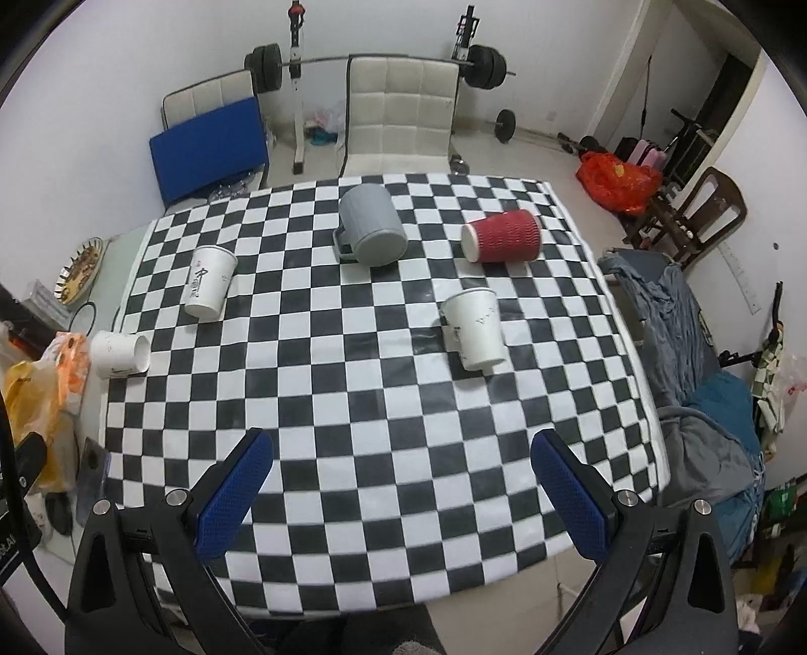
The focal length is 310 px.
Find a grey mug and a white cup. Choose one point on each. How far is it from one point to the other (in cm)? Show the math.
Grey mug: pixel (370, 231), depth ≈ 37.6 cm
White cup: pixel (474, 328), depth ≈ 34.5 cm
Gap in the image plane ≈ 17.4 cm
Depth gap = 37.6 − 34.5 = 3.1 cm
Total distance = √(gap in the image plane² + depth gap²) = √(17.4² + 3.1²) = 17.7 cm
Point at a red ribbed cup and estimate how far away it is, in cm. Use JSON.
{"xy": [502, 235], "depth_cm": 40.5}
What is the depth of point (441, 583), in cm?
27.0
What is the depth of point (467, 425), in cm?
35.4
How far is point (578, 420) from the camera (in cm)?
36.6
